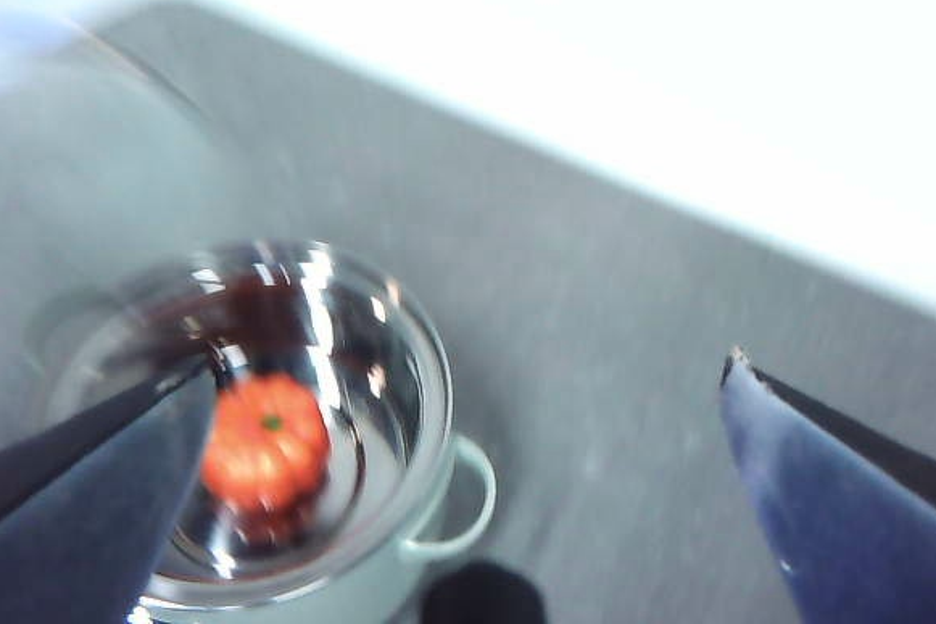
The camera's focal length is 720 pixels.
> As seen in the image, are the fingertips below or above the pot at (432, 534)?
In the image, the fingertips are above the pot at (432, 534).
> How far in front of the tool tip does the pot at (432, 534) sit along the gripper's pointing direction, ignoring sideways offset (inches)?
Looks like 8.1 in.
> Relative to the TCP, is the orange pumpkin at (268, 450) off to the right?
No
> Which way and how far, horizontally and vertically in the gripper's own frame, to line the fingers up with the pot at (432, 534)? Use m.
Move 0.021 m to the left and 0.233 m down.
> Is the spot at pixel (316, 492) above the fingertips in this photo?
No.
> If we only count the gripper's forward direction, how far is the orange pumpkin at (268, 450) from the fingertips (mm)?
That'd be 245 mm.
